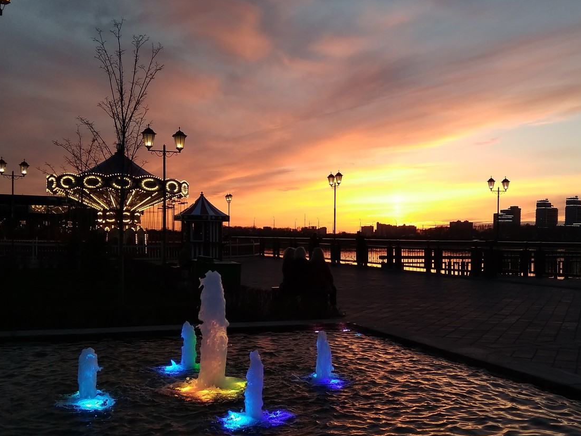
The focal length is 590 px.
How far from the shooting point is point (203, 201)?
83.5 feet

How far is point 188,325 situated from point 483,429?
439 centimetres

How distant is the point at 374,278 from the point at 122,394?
51.6 ft

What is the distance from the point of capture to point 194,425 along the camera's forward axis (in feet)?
17.4

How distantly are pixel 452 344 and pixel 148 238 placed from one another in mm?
34852

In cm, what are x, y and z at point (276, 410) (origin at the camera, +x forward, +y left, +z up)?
(567, 14, -188)

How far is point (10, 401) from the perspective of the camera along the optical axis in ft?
19.9

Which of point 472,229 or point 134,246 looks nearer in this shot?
point 134,246

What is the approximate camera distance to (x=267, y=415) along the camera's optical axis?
5.52 meters

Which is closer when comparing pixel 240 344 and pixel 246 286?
pixel 240 344

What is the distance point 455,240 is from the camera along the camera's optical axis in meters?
22.7

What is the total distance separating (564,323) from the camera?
10.5m

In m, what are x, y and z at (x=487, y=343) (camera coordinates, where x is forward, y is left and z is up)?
(8.58, -2.96, -1.89)

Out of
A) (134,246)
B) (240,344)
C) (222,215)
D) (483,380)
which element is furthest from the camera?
(134,246)

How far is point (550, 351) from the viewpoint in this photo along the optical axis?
7.93 metres

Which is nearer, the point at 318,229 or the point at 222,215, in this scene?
the point at 222,215

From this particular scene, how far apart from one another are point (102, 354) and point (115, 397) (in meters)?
2.29

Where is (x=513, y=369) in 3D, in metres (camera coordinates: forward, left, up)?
(6.68, -2.62, -1.78)

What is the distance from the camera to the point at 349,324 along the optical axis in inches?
408

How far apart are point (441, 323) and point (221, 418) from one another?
6.23 metres

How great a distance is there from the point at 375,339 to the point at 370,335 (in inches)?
13.5

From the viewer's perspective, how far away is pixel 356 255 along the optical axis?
95.7 feet

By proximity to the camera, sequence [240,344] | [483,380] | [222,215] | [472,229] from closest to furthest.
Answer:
[483,380]
[240,344]
[222,215]
[472,229]
